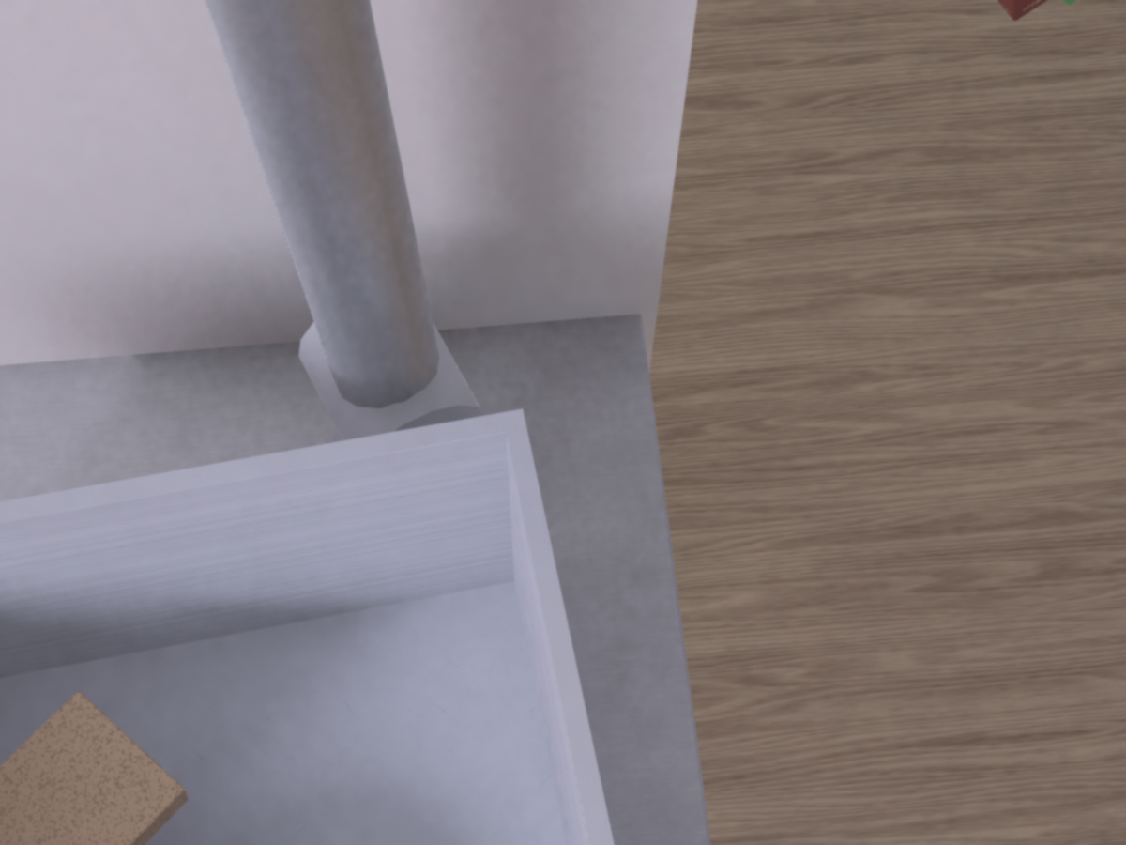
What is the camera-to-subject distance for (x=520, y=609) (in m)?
0.949

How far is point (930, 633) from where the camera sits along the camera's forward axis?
6.278 feet

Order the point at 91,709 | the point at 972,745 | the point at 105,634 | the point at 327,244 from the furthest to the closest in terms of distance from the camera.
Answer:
the point at 972,745 > the point at 105,634 > the point at 91,709 > the point at 327,244

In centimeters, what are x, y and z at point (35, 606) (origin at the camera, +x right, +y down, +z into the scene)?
(-27.5, 9.6, 84.4)

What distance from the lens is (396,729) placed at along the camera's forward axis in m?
0.922

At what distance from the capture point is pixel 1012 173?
2.182 meters

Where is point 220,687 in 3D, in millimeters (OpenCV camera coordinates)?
(-197, 153, 932)

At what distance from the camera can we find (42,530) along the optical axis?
2.493 ft

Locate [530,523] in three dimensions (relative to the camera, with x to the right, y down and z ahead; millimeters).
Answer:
(-15, 46, 743)

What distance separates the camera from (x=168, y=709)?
92.6cm

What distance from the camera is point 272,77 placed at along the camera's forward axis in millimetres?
575

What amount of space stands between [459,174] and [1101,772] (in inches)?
51.02

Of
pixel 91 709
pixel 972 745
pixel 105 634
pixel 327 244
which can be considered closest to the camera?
pixel 327 244

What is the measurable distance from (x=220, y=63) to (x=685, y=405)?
1.313 metres

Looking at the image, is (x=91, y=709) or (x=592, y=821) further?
(x=91, y=709)

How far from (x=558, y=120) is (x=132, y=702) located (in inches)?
16.13

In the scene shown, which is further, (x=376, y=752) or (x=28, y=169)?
(x=376, y=752)

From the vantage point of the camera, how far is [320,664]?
3.077ft

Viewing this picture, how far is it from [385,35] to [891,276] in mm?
1447

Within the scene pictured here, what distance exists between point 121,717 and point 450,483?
0.267m

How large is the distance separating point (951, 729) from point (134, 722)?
1.184 m

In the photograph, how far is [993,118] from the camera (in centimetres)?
221.8
